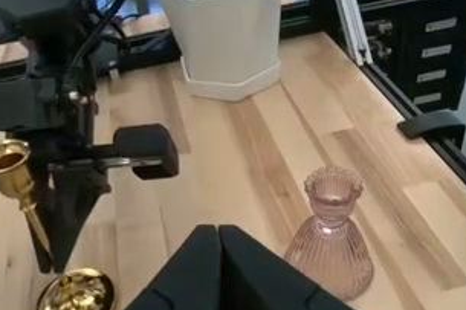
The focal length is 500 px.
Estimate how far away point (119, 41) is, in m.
0.74
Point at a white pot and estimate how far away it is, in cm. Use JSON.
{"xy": [223, 22], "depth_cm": 56.1}
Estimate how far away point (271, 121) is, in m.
0.58
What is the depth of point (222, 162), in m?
0.54
